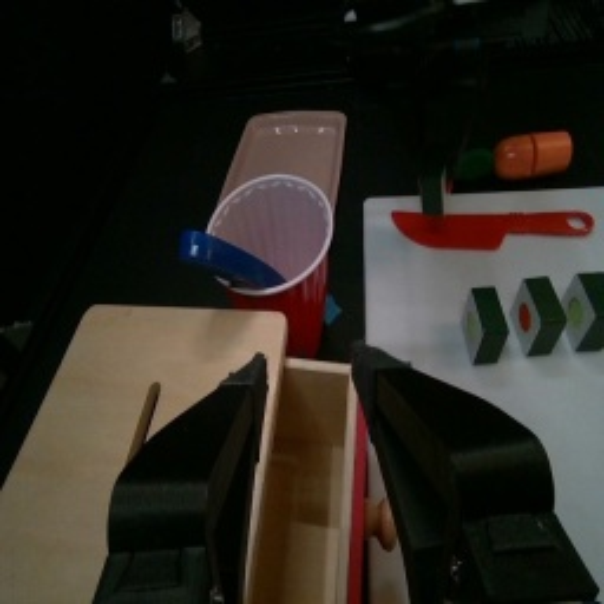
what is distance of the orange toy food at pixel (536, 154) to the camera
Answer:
About 38 cm.
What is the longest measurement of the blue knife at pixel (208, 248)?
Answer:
I'd put the blue knife at pixel (208, 248) at 6 cm.
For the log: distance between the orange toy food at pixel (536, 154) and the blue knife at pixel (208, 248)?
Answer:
Close to 36 cm.
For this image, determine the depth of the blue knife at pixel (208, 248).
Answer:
Approximately 19 cm.
